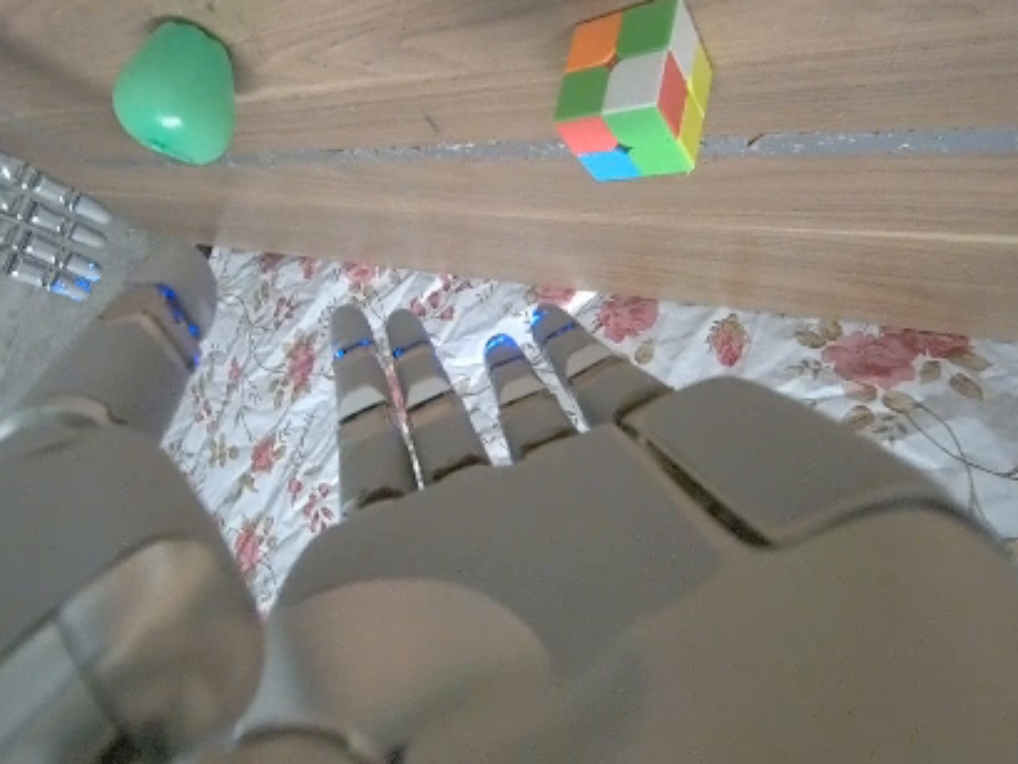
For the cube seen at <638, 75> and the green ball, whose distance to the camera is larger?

the green ball

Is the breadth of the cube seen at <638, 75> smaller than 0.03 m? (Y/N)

N

